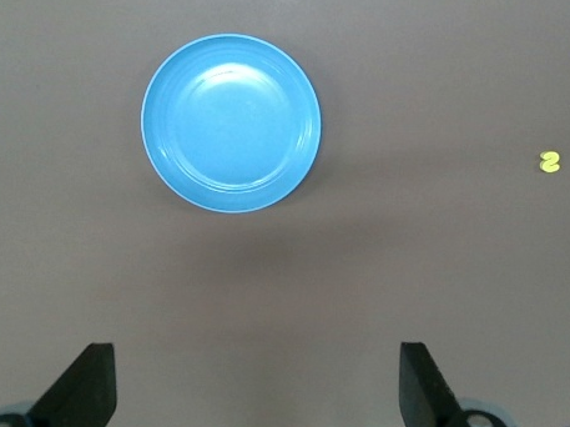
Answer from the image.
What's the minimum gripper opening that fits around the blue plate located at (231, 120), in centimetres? 19.6 centimetres.
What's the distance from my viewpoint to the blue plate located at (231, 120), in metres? 0.546 metres.
